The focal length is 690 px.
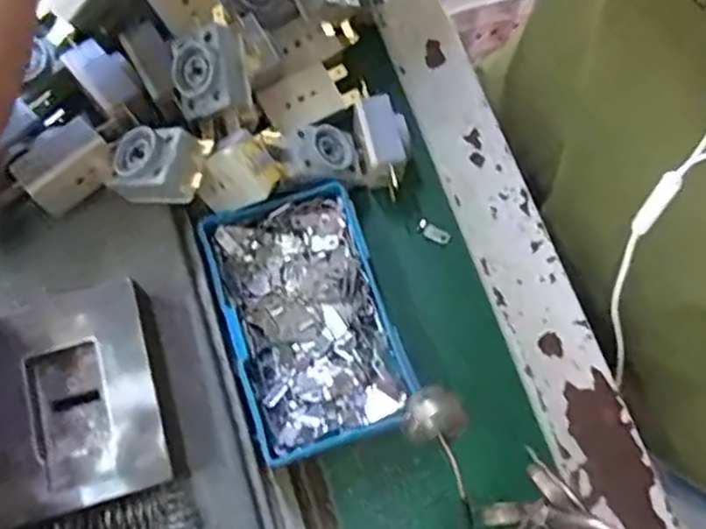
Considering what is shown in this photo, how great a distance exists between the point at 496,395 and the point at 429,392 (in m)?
0.083

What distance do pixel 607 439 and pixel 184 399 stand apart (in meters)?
0.187

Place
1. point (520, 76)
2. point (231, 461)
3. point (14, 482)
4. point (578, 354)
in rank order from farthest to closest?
1. point (520, 76)
2. point (578, 354)
3. point (231, 461)
4. point (14, 482)

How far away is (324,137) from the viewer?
1.074 feet

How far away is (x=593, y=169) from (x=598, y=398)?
108mm

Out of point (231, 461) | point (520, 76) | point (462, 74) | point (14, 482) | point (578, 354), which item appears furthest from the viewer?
point (520, 76)

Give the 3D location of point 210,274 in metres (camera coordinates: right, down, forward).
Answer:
(-0.064, 0.005, 0.311)

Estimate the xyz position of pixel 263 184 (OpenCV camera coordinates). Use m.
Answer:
(-0.039, -0.035, 0.302)

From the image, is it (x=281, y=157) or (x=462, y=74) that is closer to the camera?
(x=281, y=157)

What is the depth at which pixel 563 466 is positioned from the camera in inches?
12.14

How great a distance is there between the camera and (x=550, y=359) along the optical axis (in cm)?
32.2

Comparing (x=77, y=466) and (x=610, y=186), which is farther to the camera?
(x=610, y=186)

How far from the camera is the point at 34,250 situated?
30.9 cm

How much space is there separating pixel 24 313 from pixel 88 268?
0.136 ft

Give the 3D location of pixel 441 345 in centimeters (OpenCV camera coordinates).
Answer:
(4.4, 4.0, 34.4)

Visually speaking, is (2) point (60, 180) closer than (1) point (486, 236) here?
Yes

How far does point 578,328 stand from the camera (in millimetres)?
327

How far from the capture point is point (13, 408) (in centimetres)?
26.1

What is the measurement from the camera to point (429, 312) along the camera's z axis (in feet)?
1.131

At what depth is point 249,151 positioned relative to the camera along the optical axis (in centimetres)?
29.4

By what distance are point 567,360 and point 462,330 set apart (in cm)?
5.2

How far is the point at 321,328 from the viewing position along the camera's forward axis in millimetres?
317
